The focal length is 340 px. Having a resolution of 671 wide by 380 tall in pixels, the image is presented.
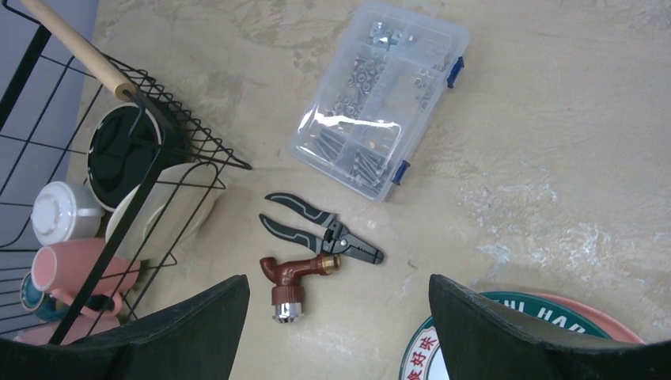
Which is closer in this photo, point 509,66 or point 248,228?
point 509,66

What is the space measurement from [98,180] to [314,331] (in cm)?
41.5

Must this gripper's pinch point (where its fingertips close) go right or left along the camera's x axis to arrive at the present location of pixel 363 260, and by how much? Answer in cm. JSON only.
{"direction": "right", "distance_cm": 2.8}

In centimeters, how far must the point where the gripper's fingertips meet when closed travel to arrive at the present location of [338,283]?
27.9

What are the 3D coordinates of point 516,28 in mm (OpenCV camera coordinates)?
(188, -178, 365)

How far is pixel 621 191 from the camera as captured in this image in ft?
1.035

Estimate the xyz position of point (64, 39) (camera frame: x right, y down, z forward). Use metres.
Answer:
(-0.282, -0.157, 0.345)

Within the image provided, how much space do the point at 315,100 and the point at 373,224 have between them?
0.165 metres

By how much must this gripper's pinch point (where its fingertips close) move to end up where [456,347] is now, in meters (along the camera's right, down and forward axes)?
(0.040, 0.014, -0.036)

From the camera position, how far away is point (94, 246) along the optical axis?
18.56 inches

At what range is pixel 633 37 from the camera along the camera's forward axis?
32.4cm

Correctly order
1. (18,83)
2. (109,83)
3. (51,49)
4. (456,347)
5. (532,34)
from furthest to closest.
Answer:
(51,49) → (18,83) → (532,34) → (109,83) → (456,347)

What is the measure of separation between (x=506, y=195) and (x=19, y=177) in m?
0.787

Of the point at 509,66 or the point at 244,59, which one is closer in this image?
the point at 509,66

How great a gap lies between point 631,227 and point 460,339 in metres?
0.305

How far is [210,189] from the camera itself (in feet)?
1.492

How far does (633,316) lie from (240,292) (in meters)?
0.352

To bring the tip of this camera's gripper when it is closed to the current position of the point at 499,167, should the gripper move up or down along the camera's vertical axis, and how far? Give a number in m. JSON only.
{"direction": "up", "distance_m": 0.064}

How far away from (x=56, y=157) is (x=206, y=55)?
37.9cm

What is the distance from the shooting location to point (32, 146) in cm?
61.6

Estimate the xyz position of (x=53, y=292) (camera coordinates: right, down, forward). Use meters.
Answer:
(-0.369, 0.126, 0.435)

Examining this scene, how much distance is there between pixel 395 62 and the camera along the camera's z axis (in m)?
0.387

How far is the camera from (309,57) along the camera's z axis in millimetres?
464

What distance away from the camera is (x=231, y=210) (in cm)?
49.0

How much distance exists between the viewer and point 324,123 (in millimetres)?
422

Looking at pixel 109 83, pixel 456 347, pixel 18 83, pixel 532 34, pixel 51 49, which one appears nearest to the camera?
pixel 456 347

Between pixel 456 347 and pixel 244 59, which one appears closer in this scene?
pixel 456 347
